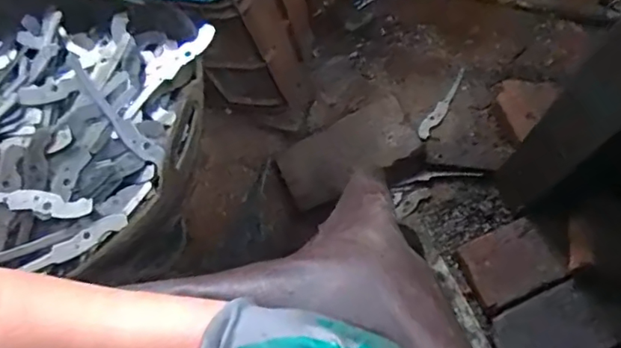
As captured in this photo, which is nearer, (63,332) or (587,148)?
(63,332)

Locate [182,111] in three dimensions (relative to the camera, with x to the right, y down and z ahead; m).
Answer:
(-0.140, -0.070, 0.606)

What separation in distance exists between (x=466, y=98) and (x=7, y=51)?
2.427 ft

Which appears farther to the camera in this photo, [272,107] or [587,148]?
[272,107]

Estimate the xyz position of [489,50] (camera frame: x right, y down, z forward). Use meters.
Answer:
(0.362, -0.249, 1.047)

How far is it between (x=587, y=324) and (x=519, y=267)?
12.6 cm

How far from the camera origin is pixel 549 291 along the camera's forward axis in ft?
2.692

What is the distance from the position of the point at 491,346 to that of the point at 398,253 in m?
0.463

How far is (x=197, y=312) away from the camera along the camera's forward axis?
39.8 cm

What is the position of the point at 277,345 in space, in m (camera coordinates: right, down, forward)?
(-0.020, 0.113, 0.363)

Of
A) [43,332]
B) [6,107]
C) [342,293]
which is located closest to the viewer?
[43,332]

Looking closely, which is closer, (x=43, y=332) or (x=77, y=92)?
(x=43, y=332)

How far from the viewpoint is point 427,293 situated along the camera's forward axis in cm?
43.8

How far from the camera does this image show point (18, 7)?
28.23 inches

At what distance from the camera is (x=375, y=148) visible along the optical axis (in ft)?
2.947

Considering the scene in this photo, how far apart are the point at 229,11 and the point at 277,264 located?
0.363 m

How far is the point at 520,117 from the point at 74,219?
0.724 meters

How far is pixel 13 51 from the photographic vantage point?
0.704 m

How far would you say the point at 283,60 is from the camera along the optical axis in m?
0.885

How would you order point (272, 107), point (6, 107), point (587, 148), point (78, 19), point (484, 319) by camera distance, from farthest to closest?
point (272, 107), point (484, 319), point (78, 19), point (6, 107), point (587, 148)

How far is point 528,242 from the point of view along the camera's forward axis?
2.786 feet

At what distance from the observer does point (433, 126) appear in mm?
951

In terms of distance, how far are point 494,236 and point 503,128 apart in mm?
205
